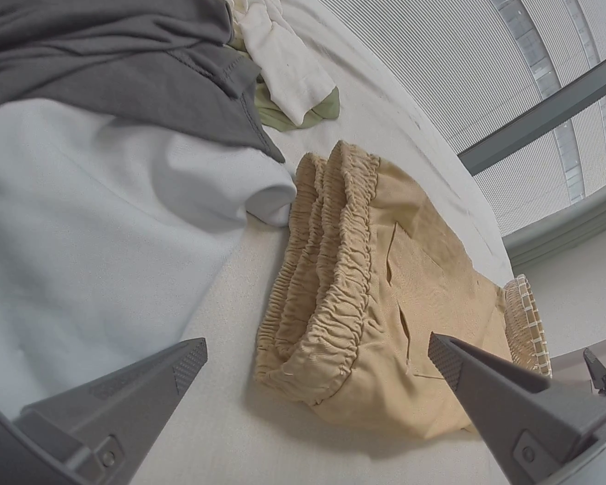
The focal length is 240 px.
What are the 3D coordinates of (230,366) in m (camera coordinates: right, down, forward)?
(-0.034, 0.058, 0.104)

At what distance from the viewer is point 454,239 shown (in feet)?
0.85

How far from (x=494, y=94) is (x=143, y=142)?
1510 millimetres

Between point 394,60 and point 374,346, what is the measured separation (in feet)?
4.09

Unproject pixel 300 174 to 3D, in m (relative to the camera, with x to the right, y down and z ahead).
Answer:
(-0.002, -0.048, 0.163)

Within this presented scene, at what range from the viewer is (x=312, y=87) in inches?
8.08

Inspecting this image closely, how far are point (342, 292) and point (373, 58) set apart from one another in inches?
34.86

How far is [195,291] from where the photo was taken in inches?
3.89

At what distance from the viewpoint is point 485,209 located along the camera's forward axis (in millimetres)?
936

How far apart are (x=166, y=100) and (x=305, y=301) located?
0.12 meters

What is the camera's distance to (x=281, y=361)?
0.11 meters

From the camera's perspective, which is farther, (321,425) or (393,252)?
(393,252)

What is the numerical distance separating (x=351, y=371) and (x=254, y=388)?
0.05m

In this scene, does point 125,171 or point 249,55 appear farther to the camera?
point 249,55

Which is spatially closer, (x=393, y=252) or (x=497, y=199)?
(x=393, y=252)

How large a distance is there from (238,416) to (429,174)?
0.48 metres

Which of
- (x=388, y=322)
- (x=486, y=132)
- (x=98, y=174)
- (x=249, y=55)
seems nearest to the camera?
(x=98, y=174)

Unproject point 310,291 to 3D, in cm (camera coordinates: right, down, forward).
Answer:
(0.4, 2.5, 12.2)

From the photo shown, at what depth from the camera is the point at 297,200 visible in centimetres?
15.5

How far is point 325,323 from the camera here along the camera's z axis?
97 millimetres

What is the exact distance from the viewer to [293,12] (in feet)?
1.14

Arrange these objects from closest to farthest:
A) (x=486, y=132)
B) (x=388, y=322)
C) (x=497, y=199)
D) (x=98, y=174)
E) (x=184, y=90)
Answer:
(x=98, y=174) → (x=184, y=90) → (x=388, y=322) → (x=486, y=132) → (x=497, y=199)

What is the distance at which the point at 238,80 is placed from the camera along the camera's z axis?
0.14m
